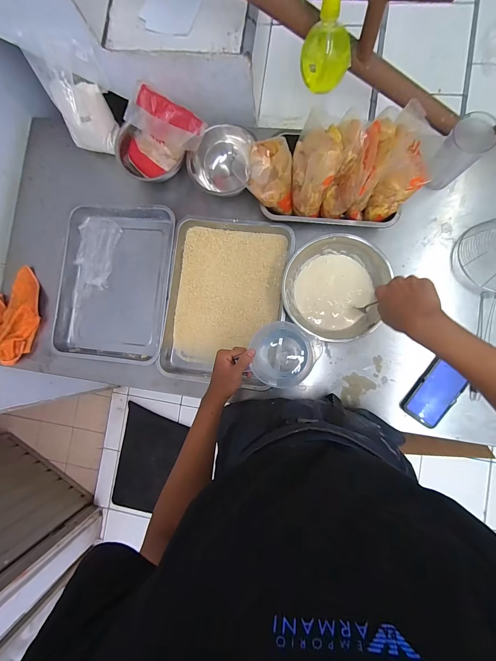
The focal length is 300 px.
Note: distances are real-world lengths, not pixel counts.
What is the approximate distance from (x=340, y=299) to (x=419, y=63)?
88.1cm

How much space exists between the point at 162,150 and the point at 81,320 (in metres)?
0.482

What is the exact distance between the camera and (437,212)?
69.9cm

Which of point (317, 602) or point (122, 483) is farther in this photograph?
point (122, 483)

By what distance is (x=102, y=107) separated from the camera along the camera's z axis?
2.315 ft

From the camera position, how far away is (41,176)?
0.831m

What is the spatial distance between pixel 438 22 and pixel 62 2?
41.73 inches

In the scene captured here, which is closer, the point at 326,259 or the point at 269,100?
the point at 326,259

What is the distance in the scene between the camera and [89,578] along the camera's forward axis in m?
0.320

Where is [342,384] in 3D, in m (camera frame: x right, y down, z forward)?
(0.222, 0.126, 0.694)

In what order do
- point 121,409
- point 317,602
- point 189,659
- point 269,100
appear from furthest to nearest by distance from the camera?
point 121,409
point 269,100
point 317,602
point 189,659

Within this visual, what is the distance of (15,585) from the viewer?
1105 millimetres

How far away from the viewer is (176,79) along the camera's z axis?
0.666 meters

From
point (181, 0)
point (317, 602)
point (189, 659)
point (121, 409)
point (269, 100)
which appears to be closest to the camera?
point (189, 659)

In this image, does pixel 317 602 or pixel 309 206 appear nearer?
pixel 317 602

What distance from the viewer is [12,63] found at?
733 millimetres

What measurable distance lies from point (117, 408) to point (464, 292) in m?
1.599

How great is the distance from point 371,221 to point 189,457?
0.620 m

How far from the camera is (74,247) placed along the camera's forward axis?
2.526 feet

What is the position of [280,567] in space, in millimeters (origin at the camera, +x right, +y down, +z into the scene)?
(38, 280, 351)

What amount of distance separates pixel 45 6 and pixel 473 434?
121.1cm

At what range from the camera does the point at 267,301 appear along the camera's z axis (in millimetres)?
719

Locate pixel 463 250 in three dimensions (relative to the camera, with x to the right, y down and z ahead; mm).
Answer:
(490, -183, 677)
